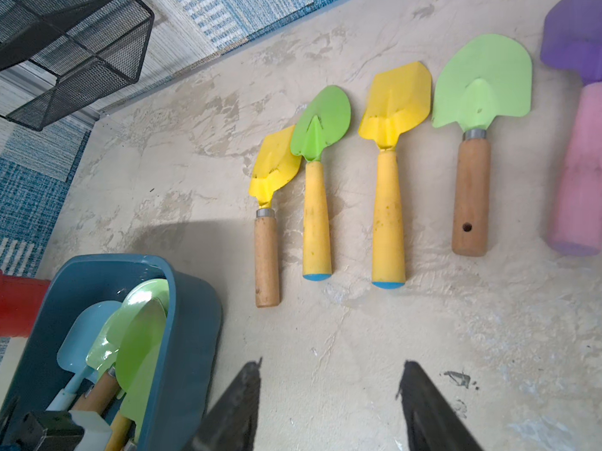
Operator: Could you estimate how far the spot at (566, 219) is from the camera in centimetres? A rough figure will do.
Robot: 16 cm
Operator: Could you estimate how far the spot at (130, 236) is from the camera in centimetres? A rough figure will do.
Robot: 47 cm
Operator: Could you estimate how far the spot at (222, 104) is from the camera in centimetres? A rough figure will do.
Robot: 44 cm
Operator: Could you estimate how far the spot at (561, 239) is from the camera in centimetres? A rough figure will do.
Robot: 16 cm
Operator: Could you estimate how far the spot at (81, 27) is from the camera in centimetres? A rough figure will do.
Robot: 53 cm
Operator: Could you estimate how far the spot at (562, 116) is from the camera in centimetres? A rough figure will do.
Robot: 19 cm
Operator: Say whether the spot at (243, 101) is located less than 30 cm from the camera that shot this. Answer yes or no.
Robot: no
